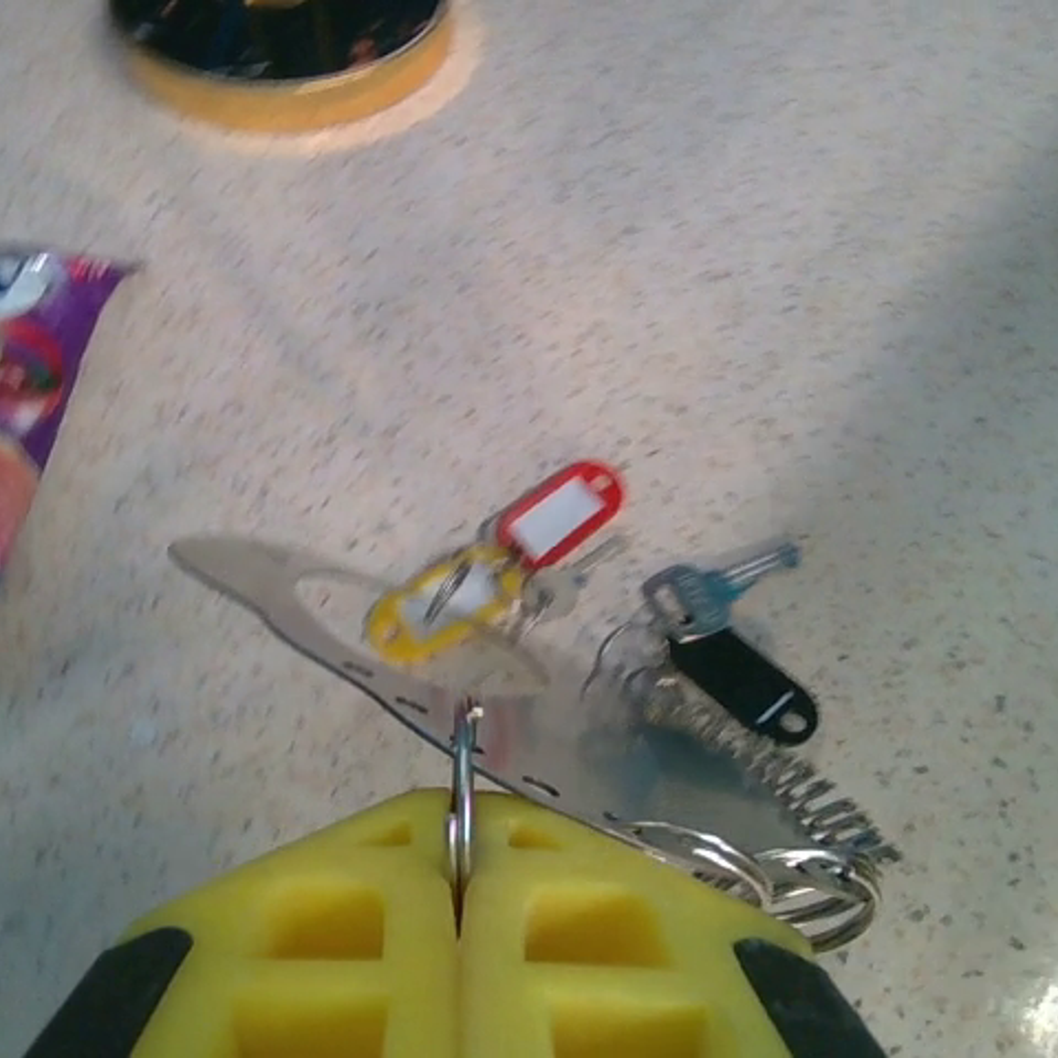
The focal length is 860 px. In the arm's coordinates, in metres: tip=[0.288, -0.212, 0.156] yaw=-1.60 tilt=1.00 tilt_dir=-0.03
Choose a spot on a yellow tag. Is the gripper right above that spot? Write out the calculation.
Yellow tag: pixel (439, 607)
Going straight down, the gripper lands at: (458, 948)
Offset right in the picture ~ -0.007 m
Offset up in the picture ~ 0.093 m
Picture right, in the arm's axes = (cos(yaw), sin(yaw)) = (cos(-1.60), sin(-1.60)) = (-0.029, -1.000)
Picture up, in the arm's axes = (-sin(yaw), cos(yaw)) = (1.000, -0.029)
Move = offset right * picture right + offset up * picture up = -0.007 * (-0.029, -1.000) + 0.093 * (1.000, -0.029) = (0.093, 0.004) m
New position = tip + move = (0.288, -0.212) + (0.093, 0.004) = (0.381, -0.208) m
Distance to move = sqrt(0.093**2 + 0.004**2) = 0.093 m
Lined up (within 0.02 m)? 0.093 >= 0.02, so no
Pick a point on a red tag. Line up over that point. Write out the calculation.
Red tag: pixel (556, 514)
Going straight down, the gripper lands at: (458, 948)
Offset right in the picture ~ 0.029 m
Offset up in the picture ~ 0.124 m
Picture right, in the arm's axes = (cos(yaw), sin(yaw)) = (cos(-1.60), sin(-1.60)) = (-0.029, -1.000)
Picture up, in the arm's axes = (-sin(yaw), cos(yaw)) = (1.000, -0.029)
Move = offset right * picture right + offset up * picture up = 0.029 * (-0.029, -1.000) + 0.124 * (1.000, -0.029) = (0.123, -0.033) m
New position = tip + move = (0.288, -0.212) + (0.123, -0.033) = (0.411, -0.245) m
Distance to move = sqrt(0.123**2 + (-0.033)**2) = 0.127 m
Lined up before moving (within 0.02 m)? 0.127 >= 0.02, so no
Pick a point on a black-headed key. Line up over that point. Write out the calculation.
Black-headed key: pixel (741, 679)
Going straight down, the gripper lands at: (458, 948)
Offset right in the picture ~ 0.081 m
Offset up in the picture ~ 0.070 m
Picture right, in the arm's axes = (cos(yaw), sin(yaw)) = (cos(-1.60), sin(-1.60)) = (-0.029, -1.000)
Picture up, in the arm's axes = (-sin(yaw), cos(yaw)) = (1.000, -0.029)
Move = offset right * picture right + offset up * picture up = 0.081 * (-0.029, -1.000) + 0.070 * (1.000, -0.029) = (0.068, -0.083) m
New position = tip + move = (0.288, -0.212) + (0.068, -0.083) = (0.356, -0.295) m
Distance to move = sqrt(0.068**2 + (-0.083)**2) = 0.107 m
Lined up before moving (within 0.02 m)? 0.107 >= 0.02, so no
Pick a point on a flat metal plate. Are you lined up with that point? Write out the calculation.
Flat metal plate: pixel (274, 607)
Going straight down, the gripper lands at: (458, 948)
Offset right in the picture ~ -0.057 m
Offset up in the picture ~ 0.092 m
Picture right, in the arm's axes = (cos(yaw), sin(yaw)) = (cos(-1.60), sin(-1.60)) = (-0.029, -1.000)
Picture up, in the arm's axes = (-sin(yaw), cos(yaw)) = (1.000, -0.029)
Move = offset right * picture right + offset up * picture up = -0.057 * (-0.029, -1.000) + 0.092 * (1.000, -0.029) = (0.094, 0.054) m
New position = tip + move = (0.288, -0.212) + (0.094, 0.054) = (0.382, -0.158) m
Distance to move = sqrt(0.094**2 + 0.054**2) = 0.108 m
Lined up (within 0.02 m)? 0.108 >= 0.02, so no
